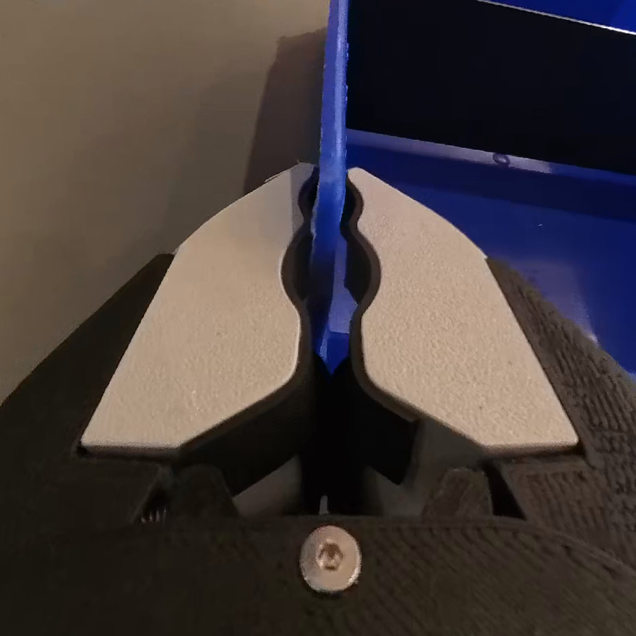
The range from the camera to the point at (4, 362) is 0.19 m.
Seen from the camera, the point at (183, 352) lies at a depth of 0.08 m.
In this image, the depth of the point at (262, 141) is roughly 0.25 m.
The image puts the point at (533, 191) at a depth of 0.24 m.
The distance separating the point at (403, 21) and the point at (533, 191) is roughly 0.11 m.
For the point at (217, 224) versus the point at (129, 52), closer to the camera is the point at (217, 224).
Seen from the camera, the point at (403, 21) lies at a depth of 0.18 m.
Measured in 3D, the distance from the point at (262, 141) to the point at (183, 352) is 0.20 m.
